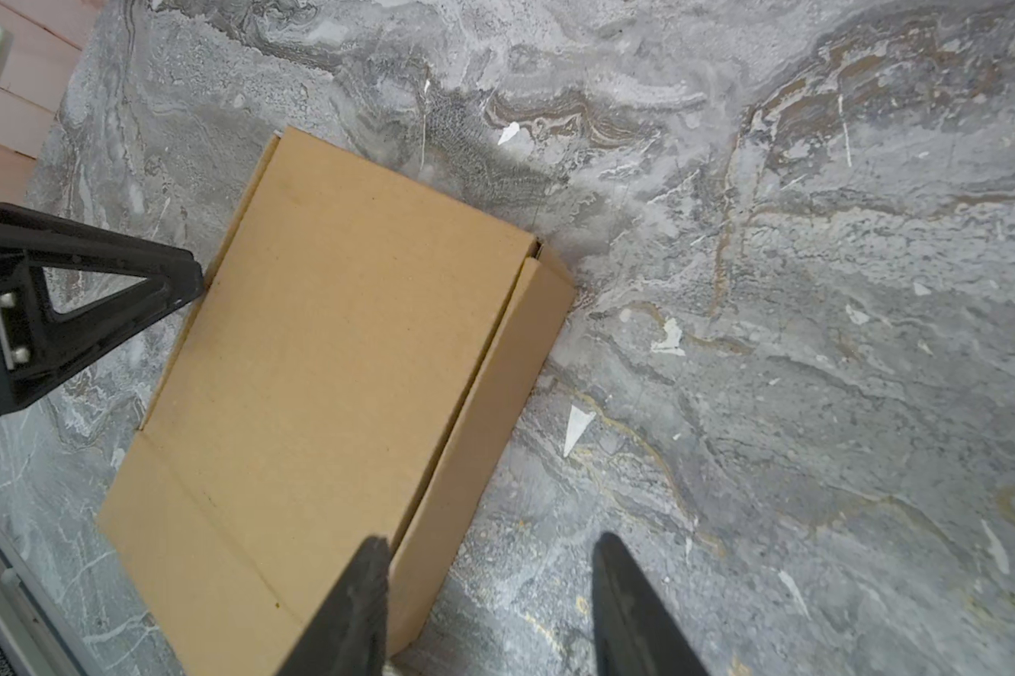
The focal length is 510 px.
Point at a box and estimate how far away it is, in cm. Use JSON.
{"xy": [337, 331], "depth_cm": 20.2}
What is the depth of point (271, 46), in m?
0.353
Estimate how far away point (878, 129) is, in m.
0.181
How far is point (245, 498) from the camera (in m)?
0.204
